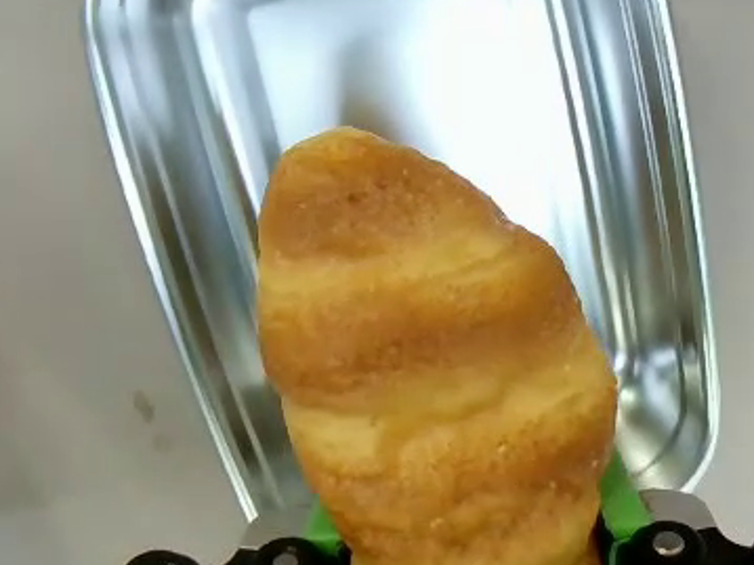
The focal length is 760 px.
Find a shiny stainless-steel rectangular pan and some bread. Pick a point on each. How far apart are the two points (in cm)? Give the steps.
Shiny stainless-steel rectangular pan: pixel (465, 9), depth ~ 20.7 cm
Bread: pixel (442, 372), depth ~ 10.1 cm
Difference in the image plane ~ 8.5 cm
Depth difference = 20.7 - 10.1 = 10.6 cm
Total distance = sqrt(difference in the image plane**2 + depth difference**2) = sqrt(8.5**2 + 10.6**2) = 13.6 cm
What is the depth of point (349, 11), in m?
0.205
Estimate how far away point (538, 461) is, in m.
0.102
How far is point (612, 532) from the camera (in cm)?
10.7
